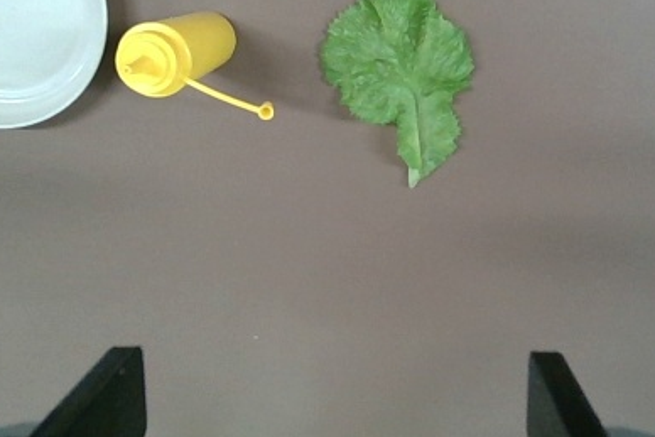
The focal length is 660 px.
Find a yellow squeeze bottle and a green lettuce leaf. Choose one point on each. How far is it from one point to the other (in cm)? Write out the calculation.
Yellow squeeze bottle: pixel (162, 58), depth ≈ 39.9 cm
Green lettuce leaf: pixel (399, 63), depth ≈ 53.2 cm
Gap across the image ≈ 14.8 cm
Depth gap = 53.2 − 39.9 = 13.3 cm
Distance = √(gap across the image² + depth gap²) = √(14.8² + 13.3²) = 19.9 cm
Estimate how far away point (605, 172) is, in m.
0.57
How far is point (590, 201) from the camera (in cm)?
58.0
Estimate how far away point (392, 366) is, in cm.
62.1
